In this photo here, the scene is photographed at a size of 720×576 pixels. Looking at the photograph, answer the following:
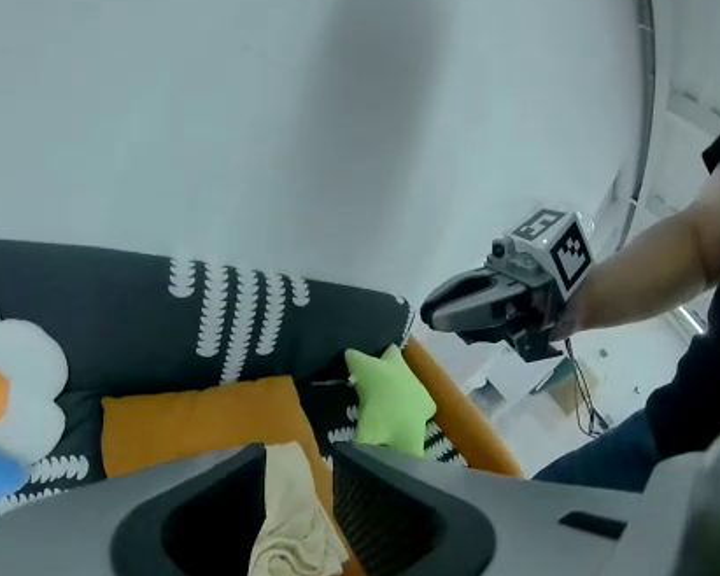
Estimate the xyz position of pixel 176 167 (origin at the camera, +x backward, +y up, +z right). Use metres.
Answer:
(-0.319, 0.191, -0.264)

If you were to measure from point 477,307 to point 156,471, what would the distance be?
274 millimetres

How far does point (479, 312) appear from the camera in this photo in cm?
26.2

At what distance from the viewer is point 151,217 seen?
1.048 feet

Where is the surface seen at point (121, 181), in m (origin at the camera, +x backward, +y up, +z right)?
(-0.279, 0.171, -0.339)

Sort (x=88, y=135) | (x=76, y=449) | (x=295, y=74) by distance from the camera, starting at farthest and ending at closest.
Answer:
(x=295, y=74) > (x=88, y=135) > (x=76, y=449)

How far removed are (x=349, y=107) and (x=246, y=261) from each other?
0.34m

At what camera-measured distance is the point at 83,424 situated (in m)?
0.23

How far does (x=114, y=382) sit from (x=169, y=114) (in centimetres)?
43.7

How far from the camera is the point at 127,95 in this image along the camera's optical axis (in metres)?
0.24

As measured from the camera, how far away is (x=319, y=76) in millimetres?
393

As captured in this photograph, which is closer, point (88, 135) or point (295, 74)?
point (88, 135)

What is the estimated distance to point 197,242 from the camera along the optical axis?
372mm

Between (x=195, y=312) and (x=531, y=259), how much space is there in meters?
0.44

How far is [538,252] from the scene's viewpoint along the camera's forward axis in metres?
0.25

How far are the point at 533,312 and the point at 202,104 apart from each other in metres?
0.51

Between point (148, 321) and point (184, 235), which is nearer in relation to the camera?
point (148, 321)

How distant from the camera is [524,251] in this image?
10.54 inches

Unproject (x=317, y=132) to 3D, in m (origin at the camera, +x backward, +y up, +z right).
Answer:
(-0.425, 0.271, -0.062)

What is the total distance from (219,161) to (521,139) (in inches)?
34.62

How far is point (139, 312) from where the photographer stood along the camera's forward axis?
0.983ft

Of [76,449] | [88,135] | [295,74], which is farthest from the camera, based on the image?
[295,74]
